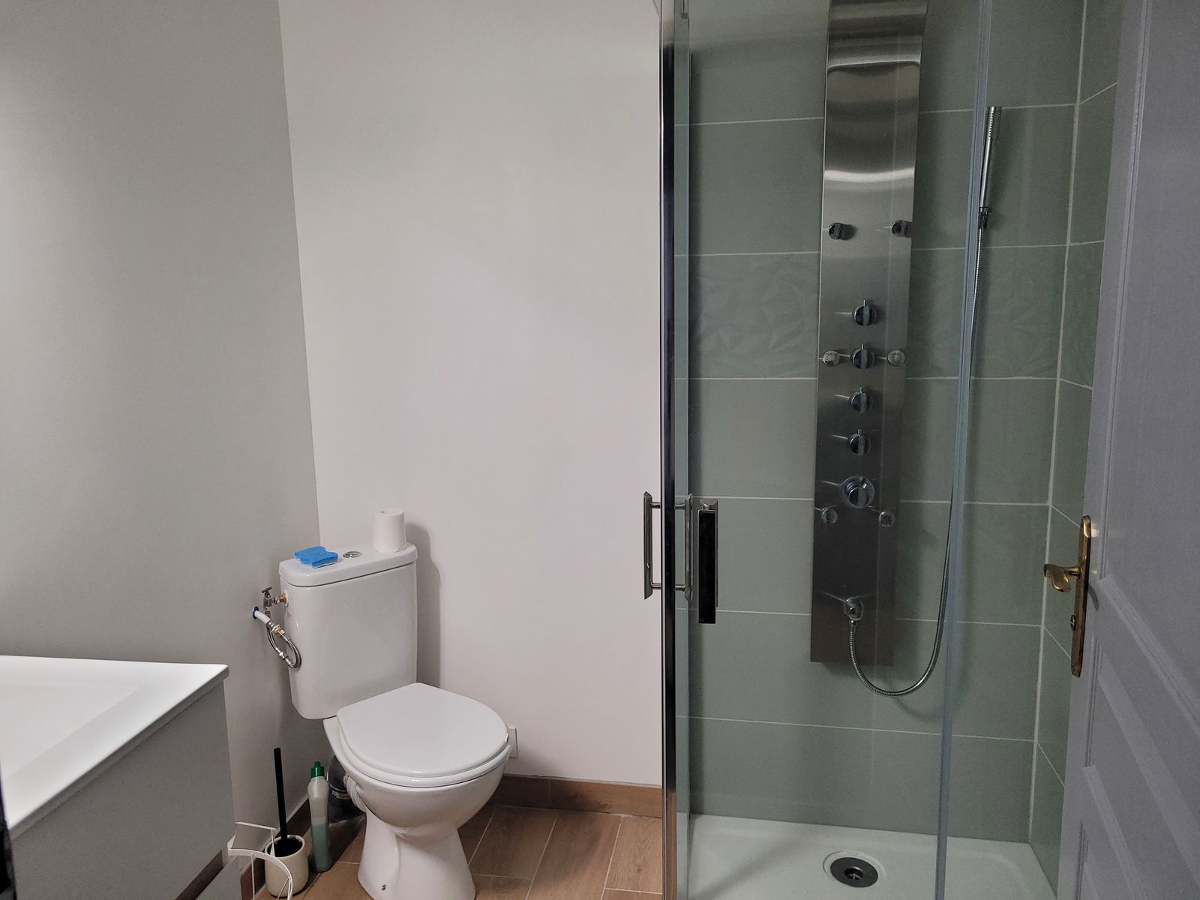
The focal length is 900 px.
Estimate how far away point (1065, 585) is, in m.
1.141
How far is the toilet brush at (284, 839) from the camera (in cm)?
215.8
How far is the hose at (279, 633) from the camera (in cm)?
214.7
